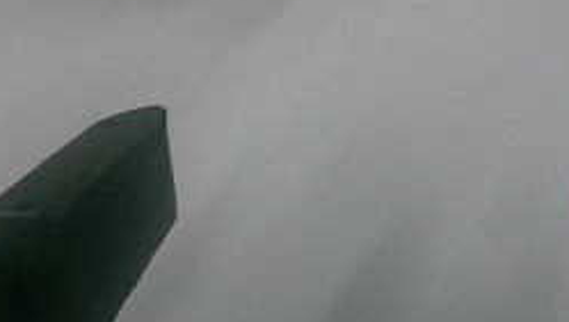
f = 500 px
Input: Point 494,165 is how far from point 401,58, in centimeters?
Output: Roughly 5.7 centimeters
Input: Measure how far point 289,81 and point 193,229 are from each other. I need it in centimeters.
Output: Roughly 6.6 centimeters
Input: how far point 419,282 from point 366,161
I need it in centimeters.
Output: Roughly 4.3 centimeters
